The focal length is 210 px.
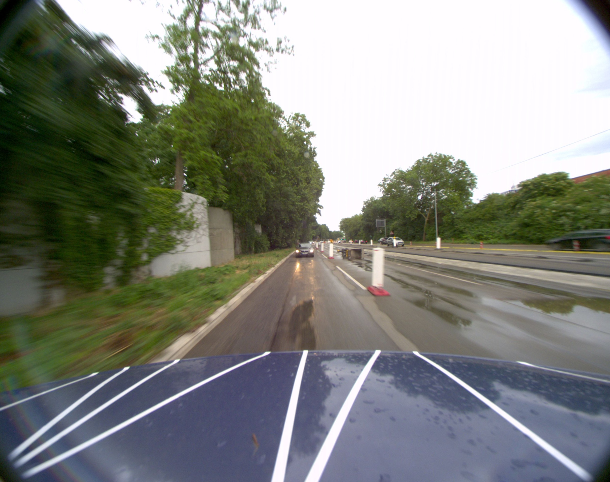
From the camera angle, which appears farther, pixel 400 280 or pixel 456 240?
pixel 456 240

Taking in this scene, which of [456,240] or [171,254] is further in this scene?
[456,240]

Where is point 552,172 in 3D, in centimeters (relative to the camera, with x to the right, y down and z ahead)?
(2956, -846, 2568)

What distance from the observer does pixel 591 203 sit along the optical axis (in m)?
19.2

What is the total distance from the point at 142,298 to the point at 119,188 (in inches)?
113

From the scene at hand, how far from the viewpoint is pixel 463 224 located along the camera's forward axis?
35.2 meters

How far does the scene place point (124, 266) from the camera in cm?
877

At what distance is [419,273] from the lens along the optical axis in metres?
9.37

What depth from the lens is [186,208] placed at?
1074cm

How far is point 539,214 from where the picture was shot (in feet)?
71.2

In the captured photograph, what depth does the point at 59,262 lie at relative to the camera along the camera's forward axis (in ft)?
16.1

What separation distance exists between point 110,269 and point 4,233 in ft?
14.4

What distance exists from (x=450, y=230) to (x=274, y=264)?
37.6 metres

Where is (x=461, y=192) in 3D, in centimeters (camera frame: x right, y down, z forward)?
(2940, -971, 4066)

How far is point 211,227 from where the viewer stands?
48.5ft

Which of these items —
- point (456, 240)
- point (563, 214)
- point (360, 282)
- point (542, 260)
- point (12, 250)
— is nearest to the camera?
point (12, 250)

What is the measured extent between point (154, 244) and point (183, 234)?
1319mm

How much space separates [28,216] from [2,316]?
2138 millimetres

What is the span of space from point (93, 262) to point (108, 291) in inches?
47.1

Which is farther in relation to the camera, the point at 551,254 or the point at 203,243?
the point at 551,254

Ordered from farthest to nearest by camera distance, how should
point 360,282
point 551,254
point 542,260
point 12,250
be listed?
point 551,254 → point 542,260 → point 360,282 → point 12,250

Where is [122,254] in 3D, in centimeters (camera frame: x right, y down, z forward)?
(-759, 46, 883)

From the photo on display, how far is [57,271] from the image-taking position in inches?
196
